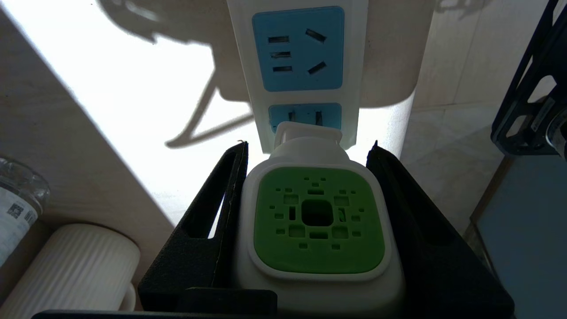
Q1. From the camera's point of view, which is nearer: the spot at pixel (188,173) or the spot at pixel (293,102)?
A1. spot at pixel (293,102)

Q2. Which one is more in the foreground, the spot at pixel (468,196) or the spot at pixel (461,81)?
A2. spot at pixel (461,81)

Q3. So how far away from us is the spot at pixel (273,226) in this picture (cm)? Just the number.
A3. 8.0

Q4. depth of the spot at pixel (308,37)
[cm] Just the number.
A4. 11.0

